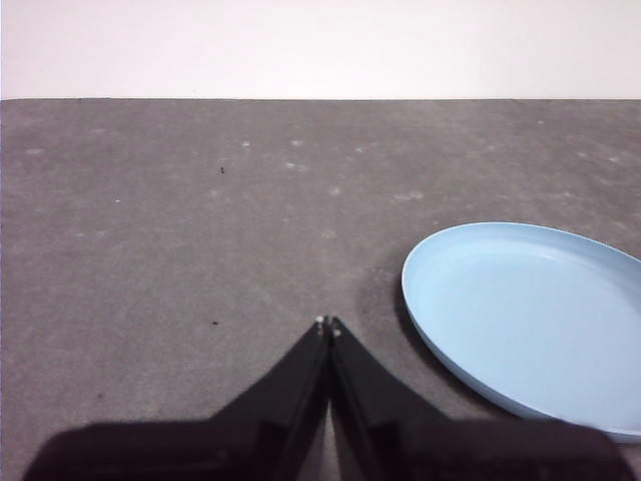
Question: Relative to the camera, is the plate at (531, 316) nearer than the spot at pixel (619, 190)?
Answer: yes

